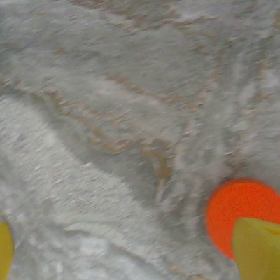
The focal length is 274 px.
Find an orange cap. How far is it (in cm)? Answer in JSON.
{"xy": [241, 208], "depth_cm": 16.9}
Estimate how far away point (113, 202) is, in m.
0.211
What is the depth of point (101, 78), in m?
0.217
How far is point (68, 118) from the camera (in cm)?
22.4
